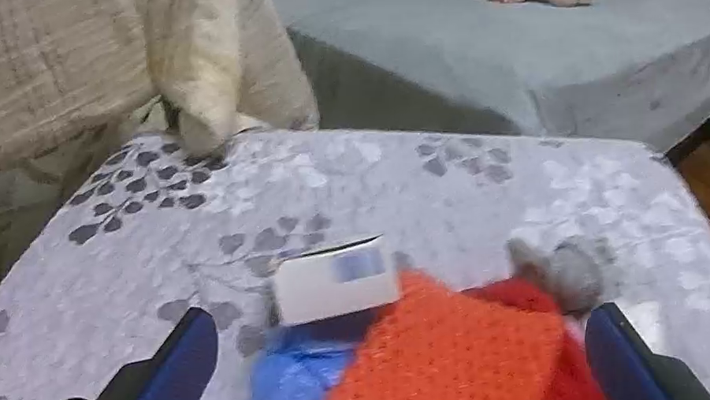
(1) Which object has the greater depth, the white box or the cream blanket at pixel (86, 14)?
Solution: The cream blanket.
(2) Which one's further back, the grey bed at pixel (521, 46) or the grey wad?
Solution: The grey bed.
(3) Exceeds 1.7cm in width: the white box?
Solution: Yes.
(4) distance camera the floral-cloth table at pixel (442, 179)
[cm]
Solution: 40.8cm.
